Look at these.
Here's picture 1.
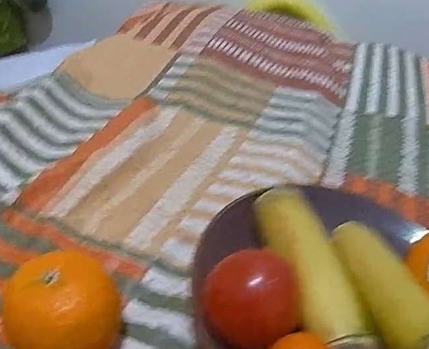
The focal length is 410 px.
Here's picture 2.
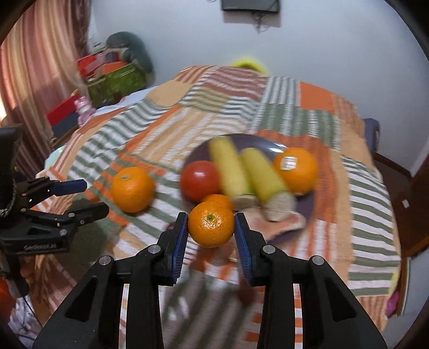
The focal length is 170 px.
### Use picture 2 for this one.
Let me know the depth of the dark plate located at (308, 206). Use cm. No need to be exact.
19 cm

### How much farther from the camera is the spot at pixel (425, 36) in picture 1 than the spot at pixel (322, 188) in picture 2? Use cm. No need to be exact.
92 cm

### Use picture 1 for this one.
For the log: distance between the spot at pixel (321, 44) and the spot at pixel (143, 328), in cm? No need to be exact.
48 cm

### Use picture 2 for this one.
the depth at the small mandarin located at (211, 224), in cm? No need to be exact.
10 cm

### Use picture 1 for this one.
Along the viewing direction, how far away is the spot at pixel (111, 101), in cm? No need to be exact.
41 cm

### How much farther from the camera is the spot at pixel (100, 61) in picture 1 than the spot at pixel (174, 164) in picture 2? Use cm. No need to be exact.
20 cm

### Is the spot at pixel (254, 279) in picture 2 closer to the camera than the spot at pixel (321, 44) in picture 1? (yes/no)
yes

